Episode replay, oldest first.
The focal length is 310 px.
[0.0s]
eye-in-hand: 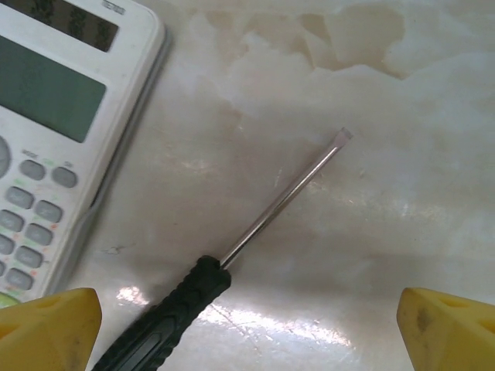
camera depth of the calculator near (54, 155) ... 4.3 in.
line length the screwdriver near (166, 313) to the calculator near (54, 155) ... 2.8 in.
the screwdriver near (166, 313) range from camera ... 4.5 in.
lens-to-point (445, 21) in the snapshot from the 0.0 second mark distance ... 4.5 in.
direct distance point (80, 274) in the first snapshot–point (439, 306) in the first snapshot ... 5.0 in.
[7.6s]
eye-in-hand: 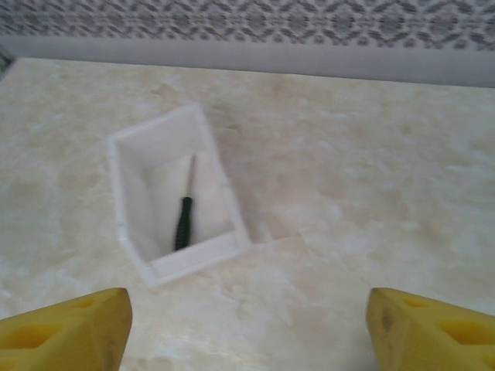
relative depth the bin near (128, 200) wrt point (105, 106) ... -6.8 in.
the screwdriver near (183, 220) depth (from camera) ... 14.4 in.
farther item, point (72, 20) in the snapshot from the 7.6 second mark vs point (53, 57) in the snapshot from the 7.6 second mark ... Point (53, 57) in the snapshot from the 7.6 second mark.
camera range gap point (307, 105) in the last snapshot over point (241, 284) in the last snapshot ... 3.9 in.
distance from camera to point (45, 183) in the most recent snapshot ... 17.7 in.
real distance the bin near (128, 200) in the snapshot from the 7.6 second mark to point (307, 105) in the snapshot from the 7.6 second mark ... 10.7 in.
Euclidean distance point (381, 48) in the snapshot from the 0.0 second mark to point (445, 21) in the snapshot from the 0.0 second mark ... 1.0 in.
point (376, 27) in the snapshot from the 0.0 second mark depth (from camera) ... 4.5 in.
